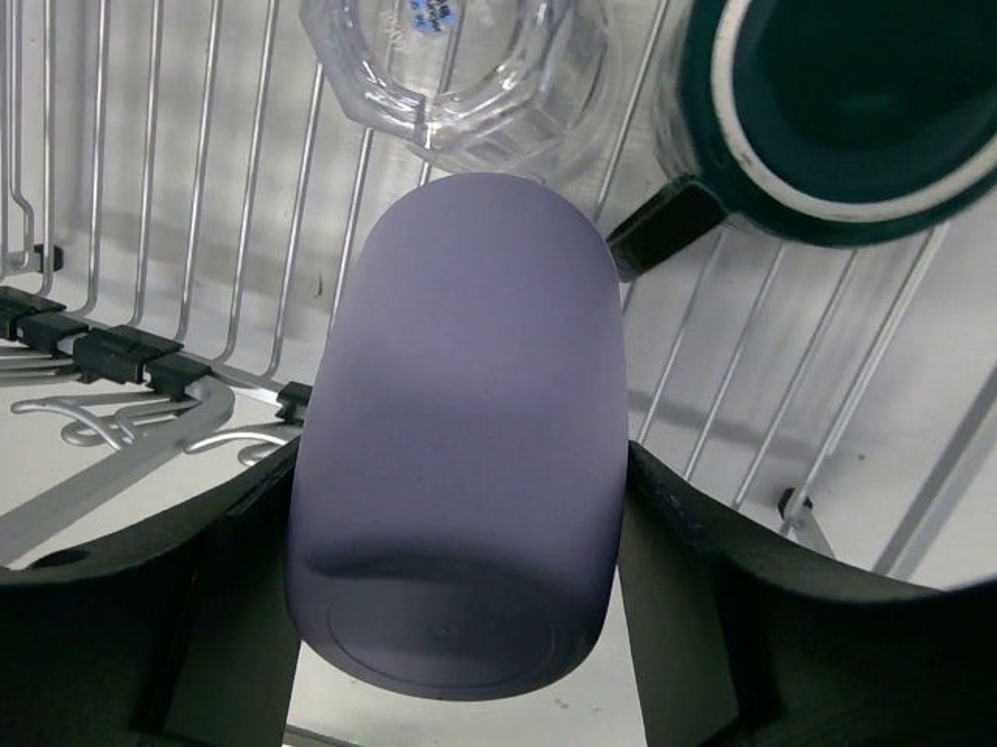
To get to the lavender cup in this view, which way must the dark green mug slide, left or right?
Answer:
left
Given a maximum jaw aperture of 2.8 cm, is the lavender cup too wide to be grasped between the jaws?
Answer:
yes
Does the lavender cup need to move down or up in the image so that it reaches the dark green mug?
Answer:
up
